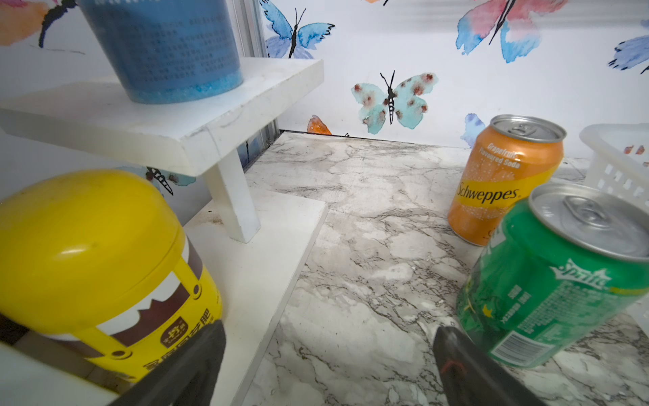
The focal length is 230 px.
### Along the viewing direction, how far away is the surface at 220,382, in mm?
153 mm

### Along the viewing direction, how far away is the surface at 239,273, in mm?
214 mm

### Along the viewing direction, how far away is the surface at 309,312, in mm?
200 mm

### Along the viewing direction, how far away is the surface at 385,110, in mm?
442 mm

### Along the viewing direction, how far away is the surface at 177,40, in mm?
104 mm

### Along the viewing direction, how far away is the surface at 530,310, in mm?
126 mm

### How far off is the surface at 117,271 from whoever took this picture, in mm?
101 mm

